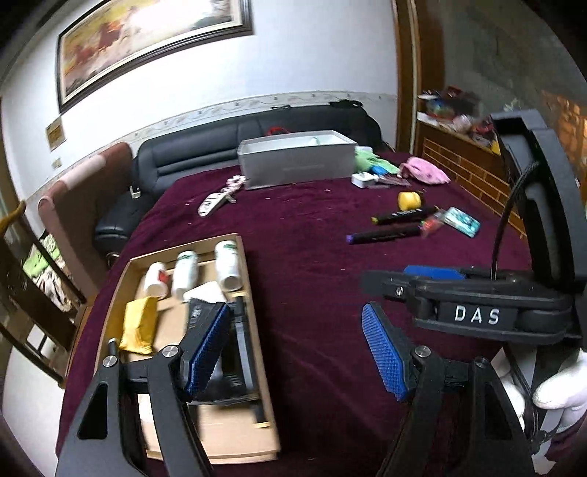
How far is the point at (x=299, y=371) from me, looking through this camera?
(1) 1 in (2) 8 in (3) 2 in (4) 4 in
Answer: (2) 8 in
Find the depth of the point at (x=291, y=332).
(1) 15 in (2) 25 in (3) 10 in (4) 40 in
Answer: (3) 10 in
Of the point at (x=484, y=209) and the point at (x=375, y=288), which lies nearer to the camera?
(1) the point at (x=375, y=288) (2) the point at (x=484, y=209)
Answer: (1) the point at (x=375, y=288)
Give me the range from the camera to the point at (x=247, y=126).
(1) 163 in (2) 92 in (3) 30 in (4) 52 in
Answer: (4) 52 in
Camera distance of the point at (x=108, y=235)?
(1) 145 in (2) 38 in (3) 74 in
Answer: (2) 38 in
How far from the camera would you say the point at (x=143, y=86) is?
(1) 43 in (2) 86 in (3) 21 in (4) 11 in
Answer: (1) 43 in
